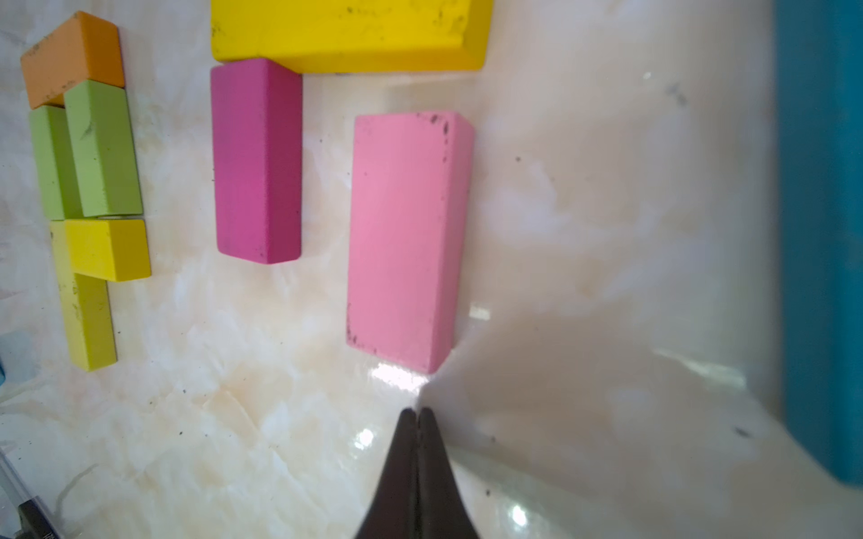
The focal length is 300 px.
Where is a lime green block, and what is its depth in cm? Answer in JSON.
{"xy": [97, 107], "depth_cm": 14.7}
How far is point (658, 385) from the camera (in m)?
0.070
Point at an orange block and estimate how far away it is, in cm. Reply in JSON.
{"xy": [76, 55], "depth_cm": 14.7}
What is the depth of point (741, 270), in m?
0.062
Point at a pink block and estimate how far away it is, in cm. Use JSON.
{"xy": [256, 90], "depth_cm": 9.5}
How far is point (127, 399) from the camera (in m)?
0.200
